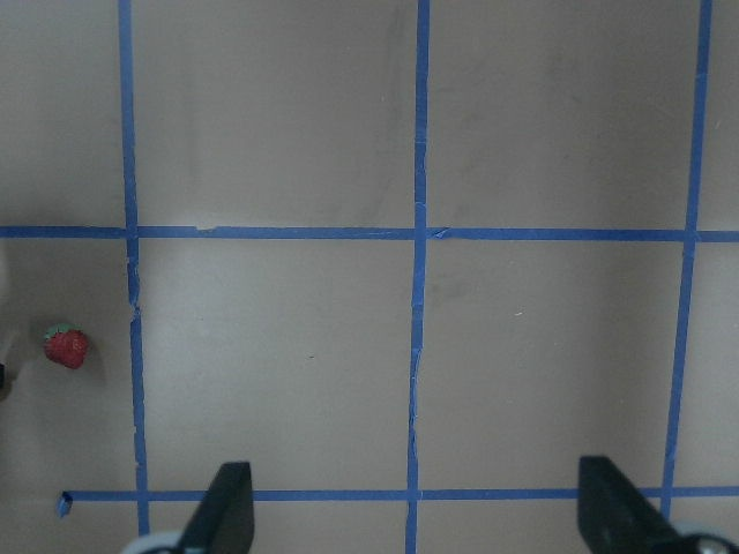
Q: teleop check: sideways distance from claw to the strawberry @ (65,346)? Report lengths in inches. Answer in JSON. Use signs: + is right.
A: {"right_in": -10.3}
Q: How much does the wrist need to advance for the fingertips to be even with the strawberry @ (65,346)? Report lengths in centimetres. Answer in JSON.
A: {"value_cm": 26.6}
